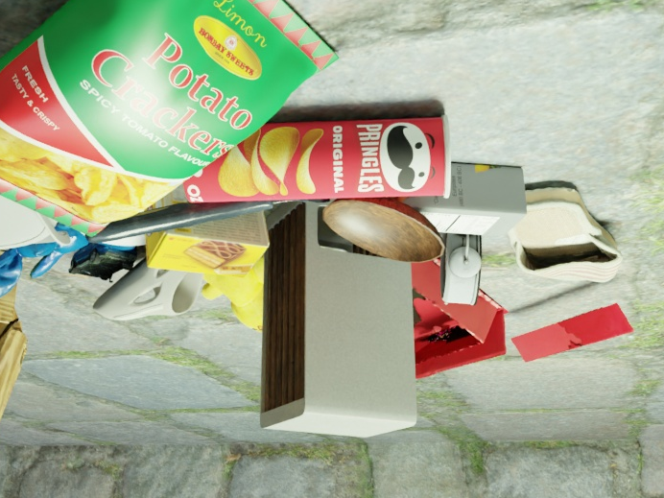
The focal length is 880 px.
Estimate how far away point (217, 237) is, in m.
0.83
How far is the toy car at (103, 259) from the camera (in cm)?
104.7
